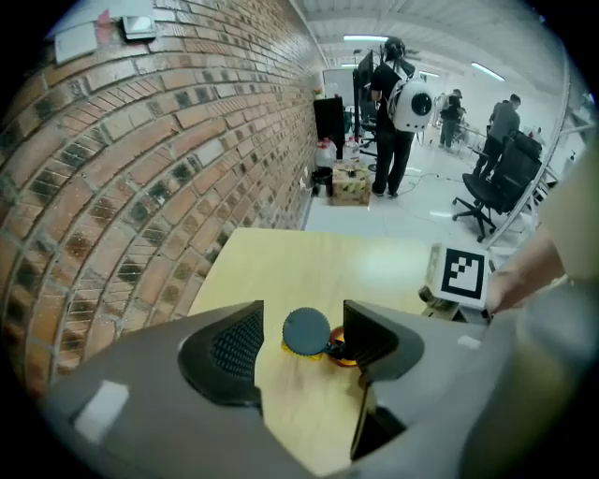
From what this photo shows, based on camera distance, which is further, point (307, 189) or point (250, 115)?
point (307, 189)

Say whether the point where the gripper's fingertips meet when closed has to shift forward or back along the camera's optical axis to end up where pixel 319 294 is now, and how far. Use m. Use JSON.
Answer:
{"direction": "forward", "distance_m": 0.188}

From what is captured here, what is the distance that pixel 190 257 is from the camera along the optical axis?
334 millimetres

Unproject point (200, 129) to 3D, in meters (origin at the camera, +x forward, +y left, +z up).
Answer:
(0.305, 0.296, 0.310)

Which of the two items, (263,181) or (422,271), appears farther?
(263,181)

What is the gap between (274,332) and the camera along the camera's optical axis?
260 millimetres

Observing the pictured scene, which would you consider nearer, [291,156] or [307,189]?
[291,156]

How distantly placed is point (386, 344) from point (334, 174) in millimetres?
1619

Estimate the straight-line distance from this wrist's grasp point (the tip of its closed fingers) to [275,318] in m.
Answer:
0.223

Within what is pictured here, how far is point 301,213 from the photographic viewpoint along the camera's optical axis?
4.383 feet

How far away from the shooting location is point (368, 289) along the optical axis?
28.0cm

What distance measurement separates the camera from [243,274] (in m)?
0.366

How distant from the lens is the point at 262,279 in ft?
1.139

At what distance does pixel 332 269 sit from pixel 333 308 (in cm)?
9.0

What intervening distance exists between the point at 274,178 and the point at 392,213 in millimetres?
1286

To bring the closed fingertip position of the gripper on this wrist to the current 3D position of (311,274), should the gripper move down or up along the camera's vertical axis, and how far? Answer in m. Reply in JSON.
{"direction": "down", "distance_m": 0.042}

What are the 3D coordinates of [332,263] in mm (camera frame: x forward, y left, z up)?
(340, -76, -70)

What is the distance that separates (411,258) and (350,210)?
1.265 m

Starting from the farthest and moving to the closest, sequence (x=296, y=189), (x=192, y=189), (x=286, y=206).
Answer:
(x=296, y=189) > (x=286, y=206) > (x=192, y=189)

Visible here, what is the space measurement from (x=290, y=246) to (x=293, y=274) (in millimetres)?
87

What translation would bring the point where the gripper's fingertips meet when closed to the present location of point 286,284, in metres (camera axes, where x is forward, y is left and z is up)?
(0.216, 0.043, -0.067)

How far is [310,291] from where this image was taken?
1.003 ft

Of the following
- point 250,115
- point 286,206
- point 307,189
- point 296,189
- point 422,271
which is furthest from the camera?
point 307,189

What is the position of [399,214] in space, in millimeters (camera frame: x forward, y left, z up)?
(1346, -1053, 218)

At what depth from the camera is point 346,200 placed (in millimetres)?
1482

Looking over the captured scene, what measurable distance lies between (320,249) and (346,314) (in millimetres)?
288

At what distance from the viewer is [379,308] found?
0.067 metres
